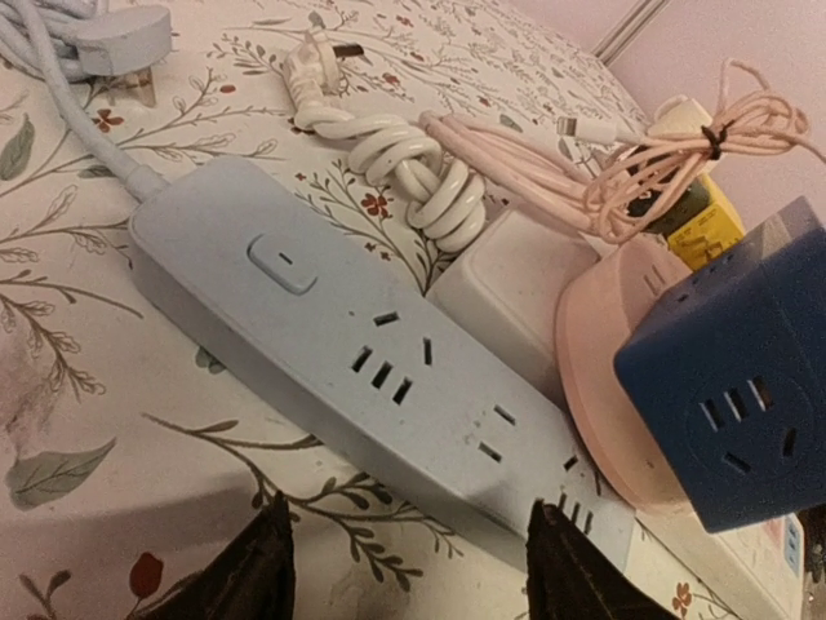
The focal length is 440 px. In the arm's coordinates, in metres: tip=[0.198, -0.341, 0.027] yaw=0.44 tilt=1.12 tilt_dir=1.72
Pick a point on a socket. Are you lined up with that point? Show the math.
Socket: at (333, 341)
Going straight down, the gripper lands at: (371, 532)
Error right in the picture ~ -0.024 m
Error up in the picture ~ 0.040 m
Picture right, in the arm's axes = (cos(yaw), sin(yaw)) = (cos(0.44), sin(0.44)) = (0.905, 0.426)
Picture up, in the arm's axes = (-sin(yaw), cos(yaw)) = (-0.426, 0.905)
Move = error right * picture right + error up * picture up = -0.024 * (0.905, 0.426) + 0.040 * (-0.426, 0.905) = (-0.039, 0.026) m
Goal = tip + move = (0.198, -0.341) + (-0.039, 0.026) = (0.159, -0.315) m
Length of the move = sqrt((-0.039)**2 + 0.026**2) = 0.047 m
Lined up (within 0.02 m)? 0.047 >= 0.02, so no
